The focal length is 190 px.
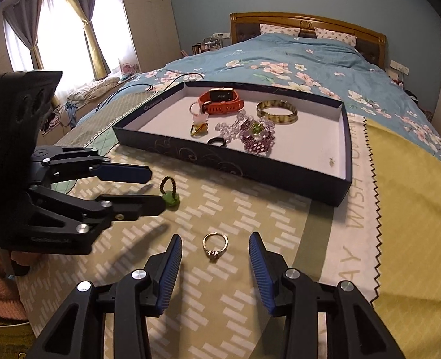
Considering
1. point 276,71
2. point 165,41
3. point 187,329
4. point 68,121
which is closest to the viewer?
point 187,329

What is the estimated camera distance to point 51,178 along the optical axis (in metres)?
0.111

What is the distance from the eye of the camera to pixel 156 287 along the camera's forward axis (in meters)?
0.069

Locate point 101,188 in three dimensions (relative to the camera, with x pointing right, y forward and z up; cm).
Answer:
(-14.2, 19.7, -0.8)

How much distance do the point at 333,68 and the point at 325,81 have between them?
0.383m

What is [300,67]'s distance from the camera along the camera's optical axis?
732 millimetres

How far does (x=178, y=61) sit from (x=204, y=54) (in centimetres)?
20.7

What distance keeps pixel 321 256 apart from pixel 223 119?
0.219 metres

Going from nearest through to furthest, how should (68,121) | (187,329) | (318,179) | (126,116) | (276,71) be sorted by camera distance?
1. (187,329)
2. (318,179)
3. (126,116)
4. (276,71)
5. (68,121)

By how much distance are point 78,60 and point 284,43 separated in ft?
7.845

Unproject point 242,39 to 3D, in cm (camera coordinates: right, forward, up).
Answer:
(27.6, 185.1, 171.7)

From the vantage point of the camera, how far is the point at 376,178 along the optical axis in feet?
0.531

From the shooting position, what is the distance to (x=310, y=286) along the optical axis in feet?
0.212

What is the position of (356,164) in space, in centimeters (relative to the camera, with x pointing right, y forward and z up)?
(15.8, 18.0, 2.0)

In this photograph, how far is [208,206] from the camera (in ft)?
0.536

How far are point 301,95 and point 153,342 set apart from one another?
347 millimetres

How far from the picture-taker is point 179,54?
2.469m

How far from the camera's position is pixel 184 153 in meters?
0.199

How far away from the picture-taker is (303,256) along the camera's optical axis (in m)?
0.121

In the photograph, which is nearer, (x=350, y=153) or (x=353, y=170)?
(x=350, y=153)

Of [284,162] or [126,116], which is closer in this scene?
[284,162]

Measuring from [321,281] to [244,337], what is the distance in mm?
64

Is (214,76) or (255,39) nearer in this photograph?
(214,76)
